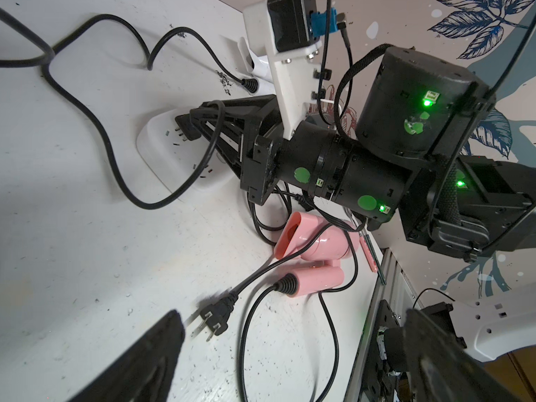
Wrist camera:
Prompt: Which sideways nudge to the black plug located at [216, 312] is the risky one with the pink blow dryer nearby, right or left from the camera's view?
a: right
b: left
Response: a

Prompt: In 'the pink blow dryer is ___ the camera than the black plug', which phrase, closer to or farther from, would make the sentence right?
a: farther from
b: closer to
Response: a

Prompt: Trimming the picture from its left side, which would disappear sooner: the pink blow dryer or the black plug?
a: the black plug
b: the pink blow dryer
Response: a

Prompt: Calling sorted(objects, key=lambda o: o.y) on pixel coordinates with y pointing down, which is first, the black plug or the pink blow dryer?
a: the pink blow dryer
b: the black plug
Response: a

